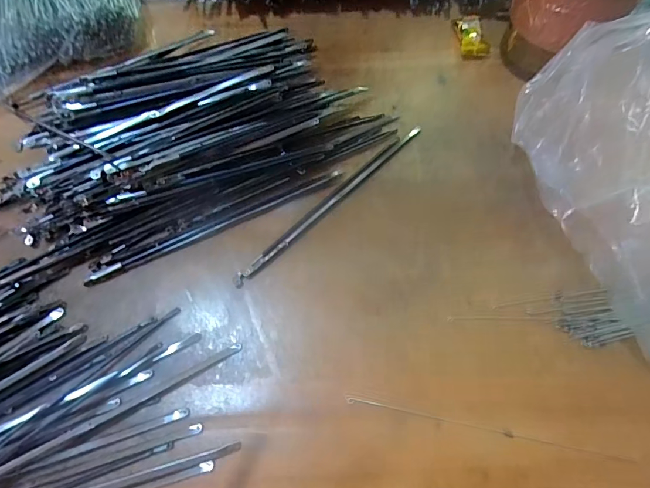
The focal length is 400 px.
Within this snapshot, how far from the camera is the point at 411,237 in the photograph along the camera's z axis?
0.931 ft

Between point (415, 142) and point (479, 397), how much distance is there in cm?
19.2

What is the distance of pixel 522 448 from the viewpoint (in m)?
0.234

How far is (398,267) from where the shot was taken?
0.276 metres

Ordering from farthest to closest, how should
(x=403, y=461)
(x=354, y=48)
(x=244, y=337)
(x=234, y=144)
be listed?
(x=354, y=48) > (x=234, y=144) > (x=244, y=337) > (x=403, y=461)

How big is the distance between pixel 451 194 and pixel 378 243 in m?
0.069

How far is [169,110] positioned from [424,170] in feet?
0.642

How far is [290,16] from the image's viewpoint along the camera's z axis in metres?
0.382

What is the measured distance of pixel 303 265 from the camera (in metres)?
0.279

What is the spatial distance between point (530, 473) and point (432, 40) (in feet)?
1.144

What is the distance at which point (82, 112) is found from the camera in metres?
0.289

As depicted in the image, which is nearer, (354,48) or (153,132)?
(153,132)

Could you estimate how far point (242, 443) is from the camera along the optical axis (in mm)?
234

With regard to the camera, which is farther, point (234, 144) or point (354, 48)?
point (354, 48)

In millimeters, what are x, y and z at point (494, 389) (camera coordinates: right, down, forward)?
(105, 90, 247)

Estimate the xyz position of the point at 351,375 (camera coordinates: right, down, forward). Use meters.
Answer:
(0.017, 0.083, 0.252)

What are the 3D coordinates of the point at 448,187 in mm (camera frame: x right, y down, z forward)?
(93, -42, 300)

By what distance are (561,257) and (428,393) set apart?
0.136m

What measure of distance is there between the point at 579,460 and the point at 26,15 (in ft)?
1.638

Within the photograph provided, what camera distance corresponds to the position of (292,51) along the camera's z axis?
321mm

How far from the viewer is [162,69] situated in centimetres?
31.4

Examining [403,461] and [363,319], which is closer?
[403,461]

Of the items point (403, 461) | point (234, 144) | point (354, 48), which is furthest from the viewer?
point (354, 48)
